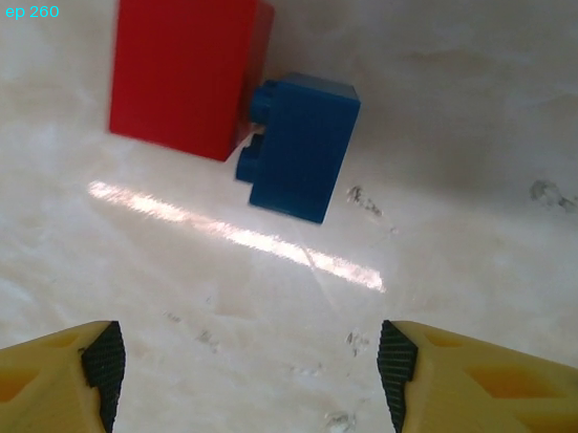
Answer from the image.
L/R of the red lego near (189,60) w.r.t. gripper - Left
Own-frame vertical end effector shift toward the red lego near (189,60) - Up
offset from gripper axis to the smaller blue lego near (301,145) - Right by 1.1 centimeters, up by 3.9 centimeters
